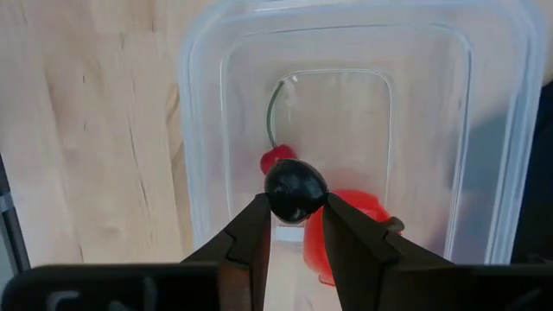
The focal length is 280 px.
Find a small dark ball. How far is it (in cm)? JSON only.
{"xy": [295, 190], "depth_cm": 10.5}
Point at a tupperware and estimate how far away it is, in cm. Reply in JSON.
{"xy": [346, 130], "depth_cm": 18.1}
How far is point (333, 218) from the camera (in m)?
0.093
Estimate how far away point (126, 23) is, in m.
0.184
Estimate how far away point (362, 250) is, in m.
0.072
